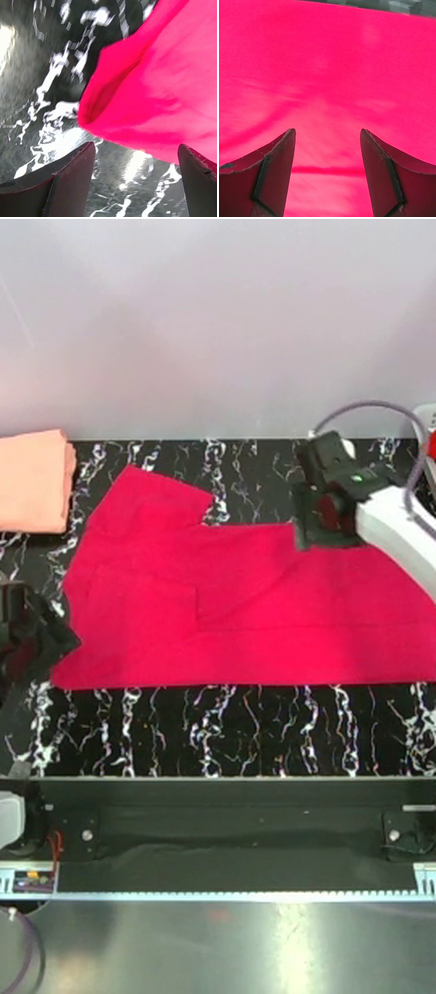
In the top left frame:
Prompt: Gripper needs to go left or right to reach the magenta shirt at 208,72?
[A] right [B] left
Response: A

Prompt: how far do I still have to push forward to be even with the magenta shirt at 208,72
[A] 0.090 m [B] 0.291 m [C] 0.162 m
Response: A

